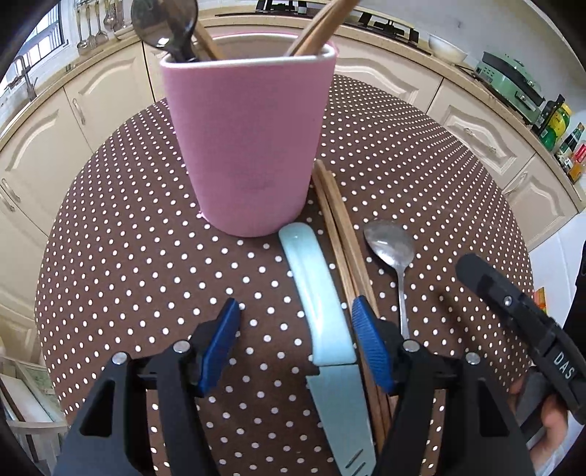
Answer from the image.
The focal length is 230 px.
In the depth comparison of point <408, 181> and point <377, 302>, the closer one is point <377, 302>.
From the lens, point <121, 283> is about 119 millimetres away.
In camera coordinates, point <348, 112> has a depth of 239 millimetres.
